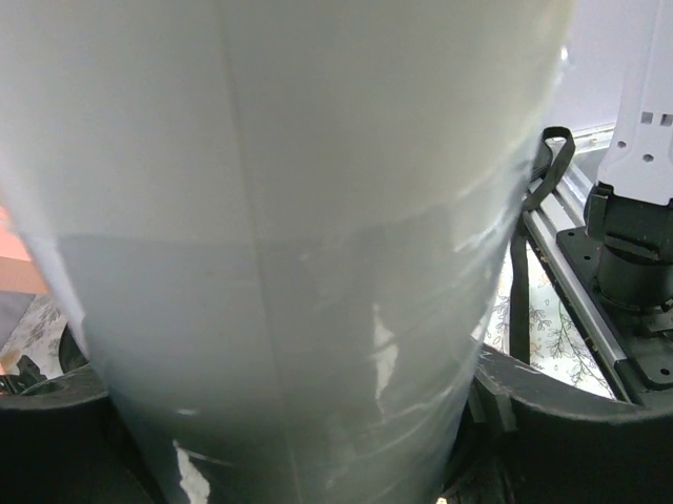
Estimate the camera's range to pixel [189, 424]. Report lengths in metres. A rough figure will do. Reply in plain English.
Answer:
I'd estimate 0.07 metres.
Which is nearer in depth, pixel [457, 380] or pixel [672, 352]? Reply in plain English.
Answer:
It's pixel [457, 380].
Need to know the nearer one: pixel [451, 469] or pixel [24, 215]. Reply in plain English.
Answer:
Pixel [24, 215] is closer.
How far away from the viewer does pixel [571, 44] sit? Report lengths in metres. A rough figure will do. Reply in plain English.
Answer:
0.59 metres.
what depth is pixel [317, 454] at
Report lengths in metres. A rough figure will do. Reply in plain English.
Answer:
Pixel [317, 454] sits about 0.07 metres away.
